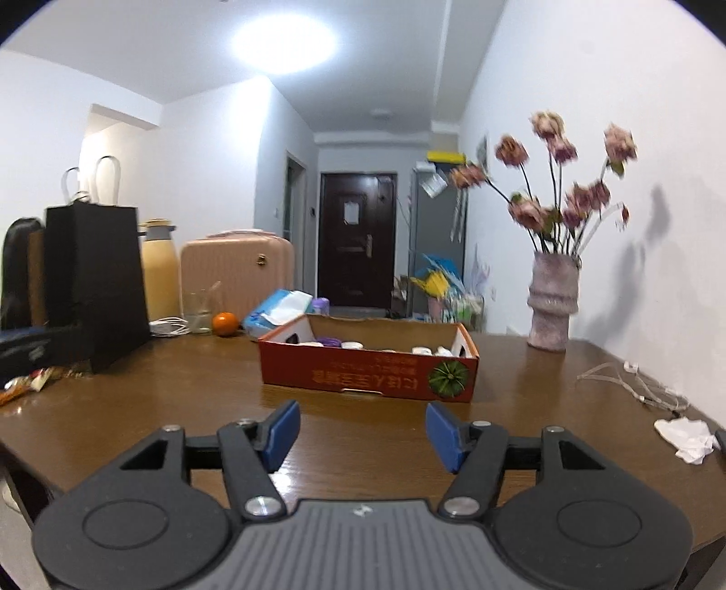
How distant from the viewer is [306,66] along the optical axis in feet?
8.083

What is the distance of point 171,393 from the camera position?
45.4cm

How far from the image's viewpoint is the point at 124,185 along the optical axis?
115.17 inches

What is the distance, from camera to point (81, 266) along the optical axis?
44.2 cm

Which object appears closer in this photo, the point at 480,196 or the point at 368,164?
the point at 480,196

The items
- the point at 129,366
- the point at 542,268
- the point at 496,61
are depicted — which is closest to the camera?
the point at 129,366

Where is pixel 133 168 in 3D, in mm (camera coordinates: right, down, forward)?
(-2658, -1827, 2883)

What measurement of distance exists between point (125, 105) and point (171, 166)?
3.075ft

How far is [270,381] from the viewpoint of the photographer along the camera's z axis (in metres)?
0.513

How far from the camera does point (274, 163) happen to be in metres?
3.201

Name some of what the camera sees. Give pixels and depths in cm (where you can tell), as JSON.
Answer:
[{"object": "orange cardboard box", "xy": [363, 374], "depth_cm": 48.3}, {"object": "flower vase", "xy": [551, 302], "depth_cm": 71.8}, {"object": "black paper bag", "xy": [98, 277], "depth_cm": 49.8}, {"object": "wooden table", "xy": [182, 385], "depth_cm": 48.5}, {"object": "tissue pack", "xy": [277, 311], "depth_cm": 72.5}, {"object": "white cable", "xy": [640, 398]}]

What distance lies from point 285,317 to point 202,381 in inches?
9.69

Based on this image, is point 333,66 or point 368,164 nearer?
point 333,66

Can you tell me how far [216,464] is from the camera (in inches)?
3.34

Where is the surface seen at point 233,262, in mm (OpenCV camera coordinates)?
(-333, -167, 805)

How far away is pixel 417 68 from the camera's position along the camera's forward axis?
8.025 feet

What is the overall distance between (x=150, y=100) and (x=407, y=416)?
4.153 m

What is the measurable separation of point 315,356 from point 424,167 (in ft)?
10.403
